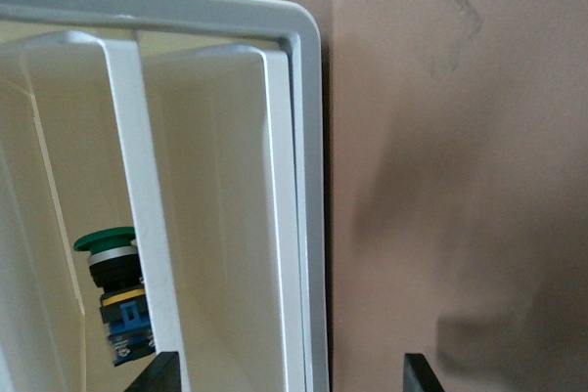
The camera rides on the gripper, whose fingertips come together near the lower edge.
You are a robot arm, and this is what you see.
**Question:** In your own frame, how far and which ways do you need to move to touch the green-capped button at column 109, row 284? Round it.
**Answer:** 11cm left / 3cm up / 5cm forward

